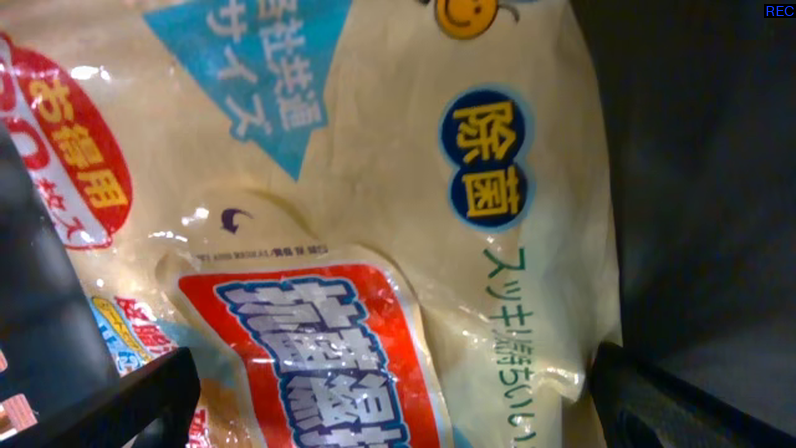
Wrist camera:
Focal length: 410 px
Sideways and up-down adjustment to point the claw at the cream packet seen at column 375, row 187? left: 0.1 inches, up: 1.8 inches
